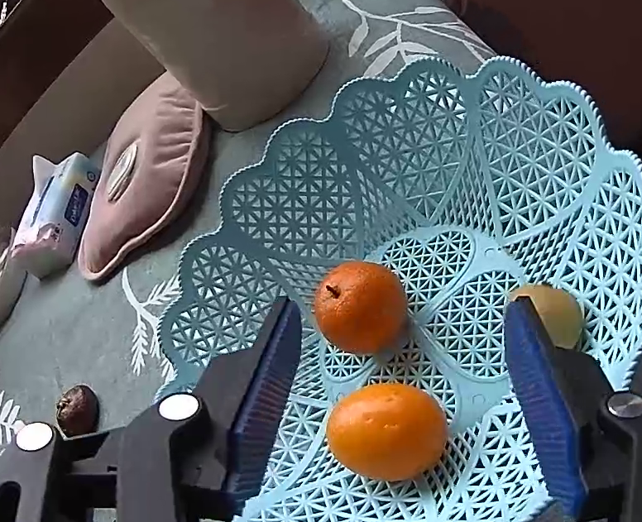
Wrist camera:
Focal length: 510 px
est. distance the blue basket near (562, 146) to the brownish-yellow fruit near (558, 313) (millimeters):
66
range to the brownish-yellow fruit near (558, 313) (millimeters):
154
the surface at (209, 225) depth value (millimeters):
358
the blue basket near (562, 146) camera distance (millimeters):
174
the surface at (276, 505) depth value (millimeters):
182
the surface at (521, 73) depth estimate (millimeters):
178
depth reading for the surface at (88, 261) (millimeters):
433
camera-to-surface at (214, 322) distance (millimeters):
251
